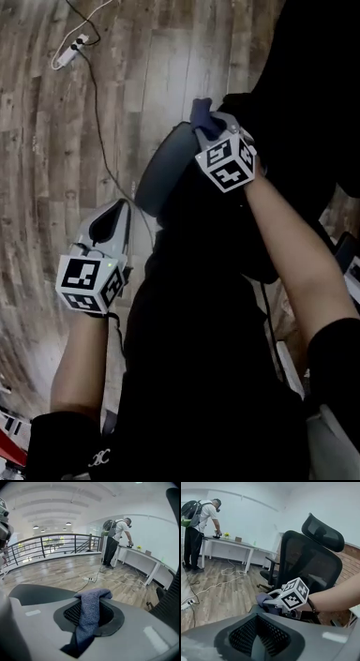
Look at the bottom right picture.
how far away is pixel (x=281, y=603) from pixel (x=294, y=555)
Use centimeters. About 29.5 centimeters, straight-line.
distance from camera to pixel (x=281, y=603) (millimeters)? That's 246 millimeters.
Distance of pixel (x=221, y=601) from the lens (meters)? It's roughly 0.877 meters from the lens.
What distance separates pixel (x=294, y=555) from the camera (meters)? 0.435 meters from the camera.
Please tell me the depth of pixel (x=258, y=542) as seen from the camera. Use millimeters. That's 2323 millimeters.
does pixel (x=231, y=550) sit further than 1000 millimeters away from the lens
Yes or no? Yes.
